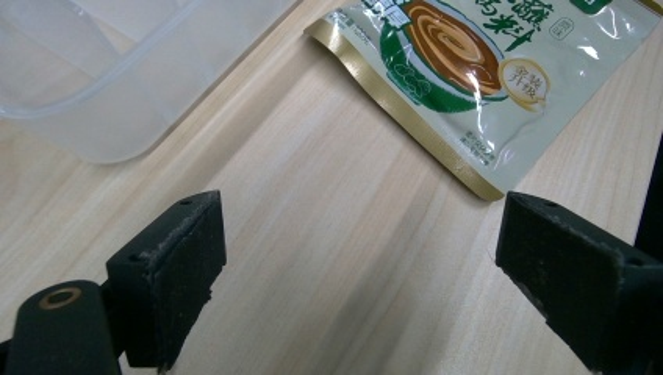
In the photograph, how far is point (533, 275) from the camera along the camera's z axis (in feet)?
0.264

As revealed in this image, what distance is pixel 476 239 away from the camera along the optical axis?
0.145m

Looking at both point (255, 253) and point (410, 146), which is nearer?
point (255, 253)

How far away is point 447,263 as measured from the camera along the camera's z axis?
5.56 inches

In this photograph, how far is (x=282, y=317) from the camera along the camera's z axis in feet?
0.429

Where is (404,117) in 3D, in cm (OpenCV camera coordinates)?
(3.4, -3.3, 16.1)

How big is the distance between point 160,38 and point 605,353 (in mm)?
140

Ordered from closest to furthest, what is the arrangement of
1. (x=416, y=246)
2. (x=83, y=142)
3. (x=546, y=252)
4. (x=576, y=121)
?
(x=546, y=252) < (x=83, y=142) < (x=416, y=246) < (x=576, y=121)

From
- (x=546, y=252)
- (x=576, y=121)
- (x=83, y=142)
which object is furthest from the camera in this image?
(x=576, y=121)

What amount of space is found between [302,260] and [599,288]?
0.322ft

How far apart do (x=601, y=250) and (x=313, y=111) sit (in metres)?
0.125

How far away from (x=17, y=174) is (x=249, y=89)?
0.345ft

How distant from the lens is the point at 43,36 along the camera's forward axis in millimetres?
166

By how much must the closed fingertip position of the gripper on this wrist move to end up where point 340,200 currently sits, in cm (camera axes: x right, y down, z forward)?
(-0.6, -0.2, 3.5)

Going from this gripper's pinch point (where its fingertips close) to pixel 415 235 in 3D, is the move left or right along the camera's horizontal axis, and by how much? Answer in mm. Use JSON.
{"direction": "right", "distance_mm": 26}

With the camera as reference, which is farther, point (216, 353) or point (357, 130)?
point (357, 130)

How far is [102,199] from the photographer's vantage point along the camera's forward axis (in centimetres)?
14.2

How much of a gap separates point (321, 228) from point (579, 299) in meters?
0.093

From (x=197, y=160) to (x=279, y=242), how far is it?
53mm

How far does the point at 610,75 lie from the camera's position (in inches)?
7.07

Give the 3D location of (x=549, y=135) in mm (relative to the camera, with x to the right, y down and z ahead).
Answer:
(106, -26, 164)

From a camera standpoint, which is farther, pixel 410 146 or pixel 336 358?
pixel 410 146

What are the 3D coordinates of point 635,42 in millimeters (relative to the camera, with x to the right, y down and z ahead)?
(169, -81, 188)

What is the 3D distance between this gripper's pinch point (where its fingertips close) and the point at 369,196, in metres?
0.037

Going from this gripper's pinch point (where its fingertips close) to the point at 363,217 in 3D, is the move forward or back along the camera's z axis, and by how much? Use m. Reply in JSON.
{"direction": "forward", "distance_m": 0.032}

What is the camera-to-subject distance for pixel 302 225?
0.471 ft

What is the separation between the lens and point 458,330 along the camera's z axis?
0.132m
